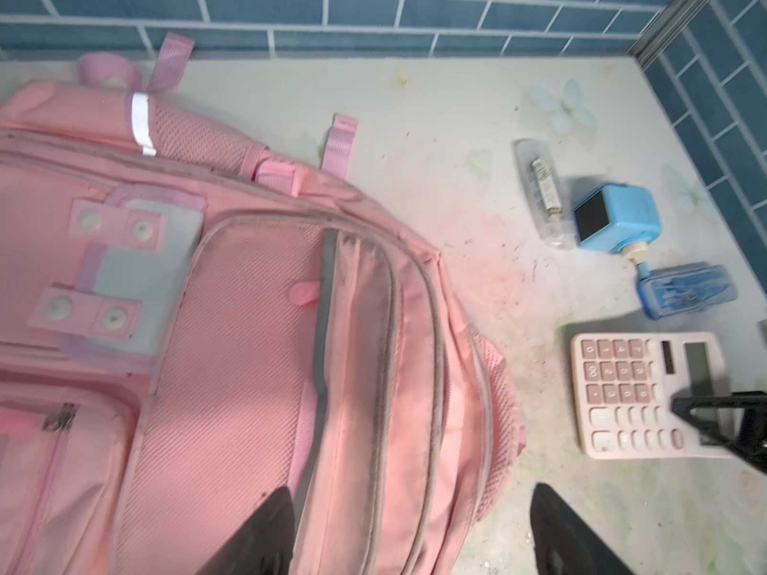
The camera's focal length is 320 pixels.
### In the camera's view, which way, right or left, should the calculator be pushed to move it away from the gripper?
right

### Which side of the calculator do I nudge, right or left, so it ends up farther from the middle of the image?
left

